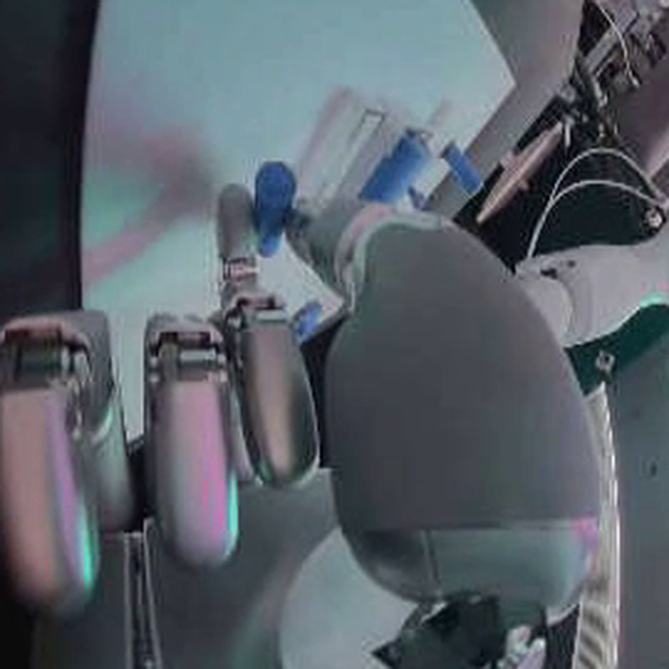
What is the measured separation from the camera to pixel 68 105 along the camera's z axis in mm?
63

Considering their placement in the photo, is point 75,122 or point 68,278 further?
point 68,278

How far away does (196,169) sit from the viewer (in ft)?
0.371

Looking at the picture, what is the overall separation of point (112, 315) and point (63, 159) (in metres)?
0.080

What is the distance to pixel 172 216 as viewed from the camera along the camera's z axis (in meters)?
0.122

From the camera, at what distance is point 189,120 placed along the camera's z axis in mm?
94

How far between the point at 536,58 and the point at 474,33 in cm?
21.0

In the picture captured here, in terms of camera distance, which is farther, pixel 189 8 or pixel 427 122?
pixel 427 122

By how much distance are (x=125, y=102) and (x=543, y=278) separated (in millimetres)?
494

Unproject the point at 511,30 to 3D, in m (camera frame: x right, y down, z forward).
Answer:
(0.146, -0.187, 0.198)

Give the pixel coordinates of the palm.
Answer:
(239, 628)

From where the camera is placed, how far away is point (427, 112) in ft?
0.680

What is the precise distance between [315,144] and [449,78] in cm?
11.4

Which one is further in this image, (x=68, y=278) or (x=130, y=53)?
(x=68, y=278)

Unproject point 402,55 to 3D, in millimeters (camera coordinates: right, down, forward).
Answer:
(36, -111, 142)

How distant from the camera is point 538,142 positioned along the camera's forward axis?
4.499ft

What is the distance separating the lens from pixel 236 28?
0.079 m

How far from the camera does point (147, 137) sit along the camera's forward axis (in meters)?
0.087
